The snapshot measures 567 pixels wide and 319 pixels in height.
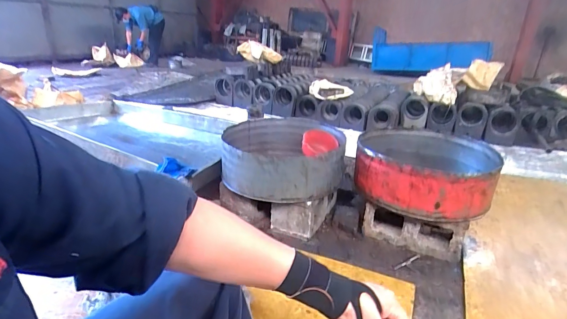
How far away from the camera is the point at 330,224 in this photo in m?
1.487

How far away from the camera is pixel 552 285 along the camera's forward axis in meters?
1.173

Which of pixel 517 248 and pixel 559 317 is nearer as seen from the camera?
pixel 559 317

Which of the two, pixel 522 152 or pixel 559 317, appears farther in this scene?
pixel 522 152

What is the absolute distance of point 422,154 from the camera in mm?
1556

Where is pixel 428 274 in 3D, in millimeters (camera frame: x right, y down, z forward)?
(522, 415, 1211)

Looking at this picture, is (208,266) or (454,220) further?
(454,220)

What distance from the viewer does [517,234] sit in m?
1.425

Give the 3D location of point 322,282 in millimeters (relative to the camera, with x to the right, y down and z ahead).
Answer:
(45, 142, 388)

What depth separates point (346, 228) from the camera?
144.2 centimetres

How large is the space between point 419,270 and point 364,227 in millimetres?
277

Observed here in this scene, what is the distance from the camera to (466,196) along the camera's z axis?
1.164 meters

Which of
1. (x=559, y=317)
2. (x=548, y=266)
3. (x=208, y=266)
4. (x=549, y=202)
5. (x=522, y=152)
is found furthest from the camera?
(x=522, y=152)

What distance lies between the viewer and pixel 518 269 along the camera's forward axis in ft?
4.031

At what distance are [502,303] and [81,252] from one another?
124.5 cm

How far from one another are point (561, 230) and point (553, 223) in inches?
2.25

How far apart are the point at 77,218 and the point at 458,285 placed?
1246mm

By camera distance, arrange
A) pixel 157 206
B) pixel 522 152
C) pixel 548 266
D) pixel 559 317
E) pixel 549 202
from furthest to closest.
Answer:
pixel 522 152 → pixel 549 202 → pixel 548 266 → pixel 559 317 → pixel 157 206

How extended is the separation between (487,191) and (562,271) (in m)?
0.423

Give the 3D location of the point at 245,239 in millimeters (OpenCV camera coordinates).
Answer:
(-42, 88, 370)

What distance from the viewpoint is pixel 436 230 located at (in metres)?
1.439

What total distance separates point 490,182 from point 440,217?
8.08 inches

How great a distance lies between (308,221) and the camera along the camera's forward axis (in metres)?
1.371
